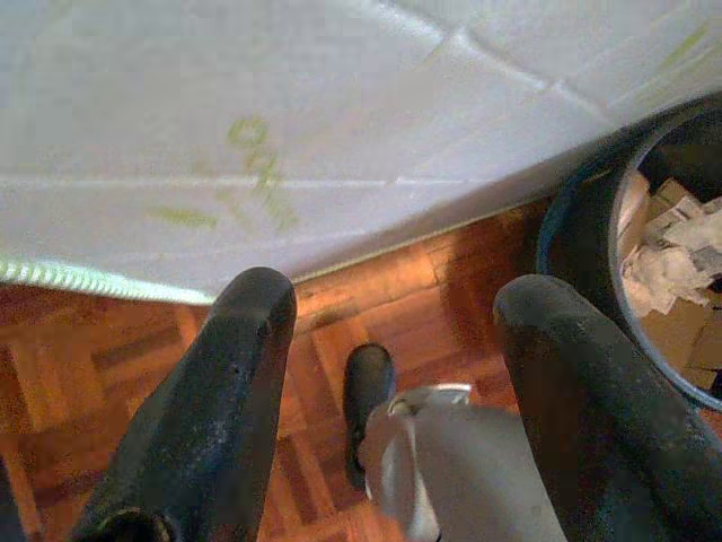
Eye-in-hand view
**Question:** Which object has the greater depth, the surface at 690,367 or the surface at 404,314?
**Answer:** the surface at 404,314

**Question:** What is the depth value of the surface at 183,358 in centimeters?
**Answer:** 6.8 cm

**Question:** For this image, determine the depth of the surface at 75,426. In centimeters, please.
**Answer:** 61.6 cm

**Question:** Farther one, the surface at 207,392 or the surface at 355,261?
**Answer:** the surface at 355,261

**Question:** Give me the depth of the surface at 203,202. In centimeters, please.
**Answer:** 20.5 cm

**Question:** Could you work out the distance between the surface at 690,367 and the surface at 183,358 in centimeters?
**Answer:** 58.5 cm

